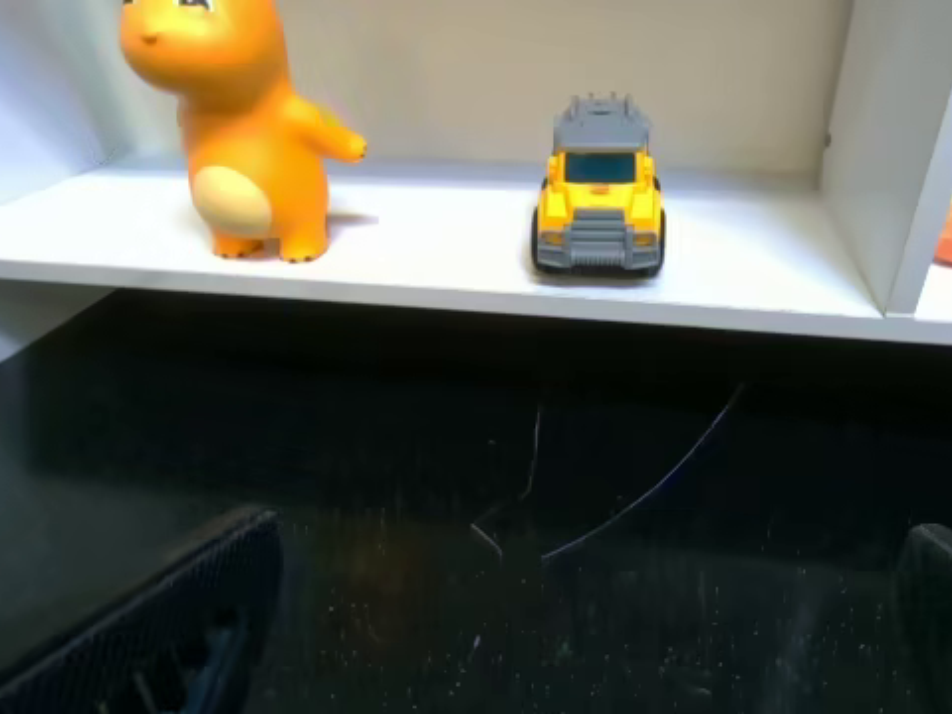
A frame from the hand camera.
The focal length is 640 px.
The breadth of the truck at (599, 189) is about 5.2 cm.
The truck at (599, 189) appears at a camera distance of 28.4 cm.
